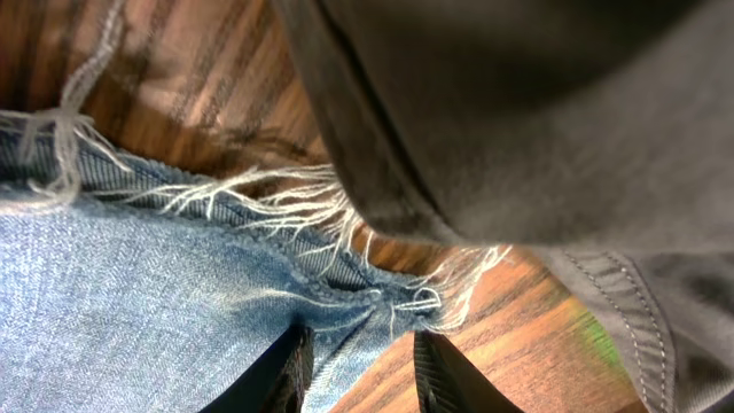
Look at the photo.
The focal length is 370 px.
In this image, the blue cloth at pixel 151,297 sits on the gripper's left.
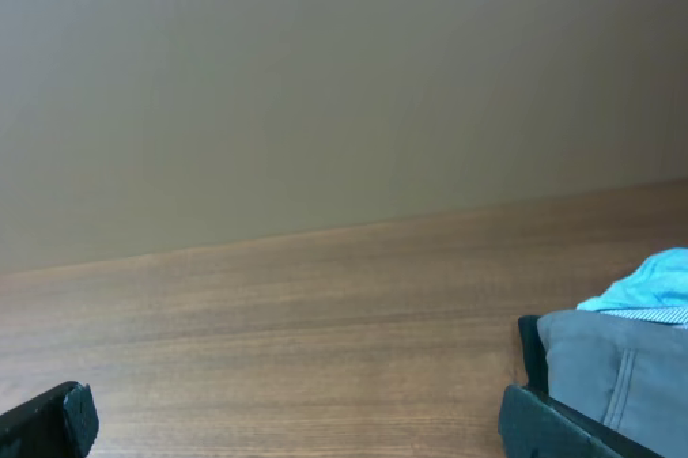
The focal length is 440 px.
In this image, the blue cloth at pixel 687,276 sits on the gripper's right.
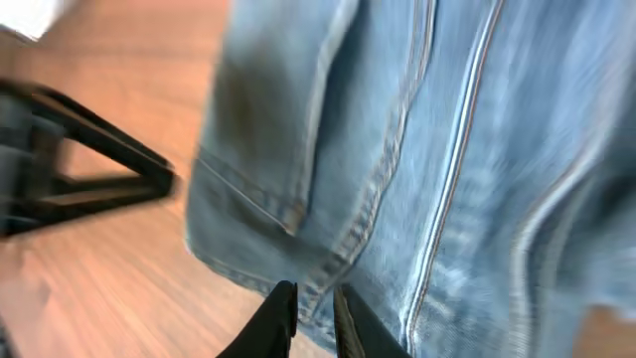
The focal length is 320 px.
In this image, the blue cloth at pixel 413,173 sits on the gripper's right.
